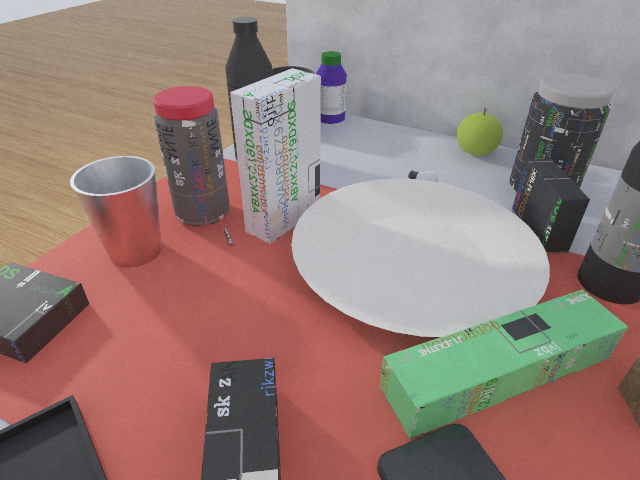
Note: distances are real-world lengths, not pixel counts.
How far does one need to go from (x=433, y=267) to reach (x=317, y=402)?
0.636 ft

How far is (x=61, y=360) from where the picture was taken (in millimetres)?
395

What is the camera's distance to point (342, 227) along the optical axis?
1.749 feet

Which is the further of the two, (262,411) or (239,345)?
(239,345)

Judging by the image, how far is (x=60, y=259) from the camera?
499 mm

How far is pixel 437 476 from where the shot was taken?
312 mm

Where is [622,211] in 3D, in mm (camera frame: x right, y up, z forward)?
(261, 25, 411)

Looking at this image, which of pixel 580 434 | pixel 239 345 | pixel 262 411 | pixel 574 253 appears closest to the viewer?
pixel 262 411

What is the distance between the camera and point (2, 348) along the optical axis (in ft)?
1.282

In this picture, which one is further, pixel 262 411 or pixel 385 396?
pixel 385 396

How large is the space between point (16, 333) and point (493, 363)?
0.371 meters

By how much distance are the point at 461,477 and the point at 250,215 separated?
1.053 ft

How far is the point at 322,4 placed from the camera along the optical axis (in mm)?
734

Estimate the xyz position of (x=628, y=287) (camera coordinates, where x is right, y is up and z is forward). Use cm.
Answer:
(28.3, -4.4, 43.8)

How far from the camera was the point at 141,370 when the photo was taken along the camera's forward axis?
38.8cm

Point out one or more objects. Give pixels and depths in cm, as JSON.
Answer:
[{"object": "plate", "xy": [419, 256], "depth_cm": 50.0}]

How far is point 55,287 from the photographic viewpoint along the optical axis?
42.5 cm

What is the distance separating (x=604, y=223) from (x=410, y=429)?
0.264 m
